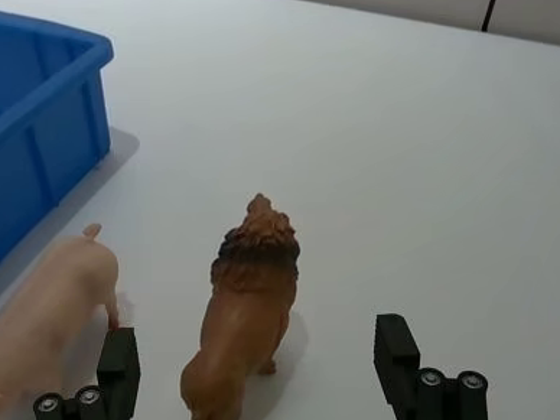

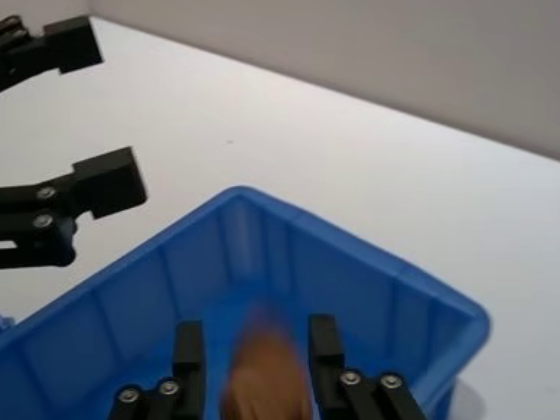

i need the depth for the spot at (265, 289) The estimated depth of the spot at (265, 289) from the camera is 0.389 meters.
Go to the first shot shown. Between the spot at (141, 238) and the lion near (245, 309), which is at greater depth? Between the spot at (141, 238) and the lion near (245, 309), the greater distance from the camera belongs to the spot at (141, 238).
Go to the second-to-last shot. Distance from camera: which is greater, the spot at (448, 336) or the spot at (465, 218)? Comparing the spot at (465, 218) and the spot at (448, 336), the more distant object is the spot at (465, 218).
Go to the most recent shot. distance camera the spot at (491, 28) The spot at (491, 28) lies at roughly 0.480 meters from the camera.
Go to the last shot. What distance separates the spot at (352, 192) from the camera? From the lens, the spot at (352, 192) is about 0.476 meters away.
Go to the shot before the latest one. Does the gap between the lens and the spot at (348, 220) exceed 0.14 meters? Yes.
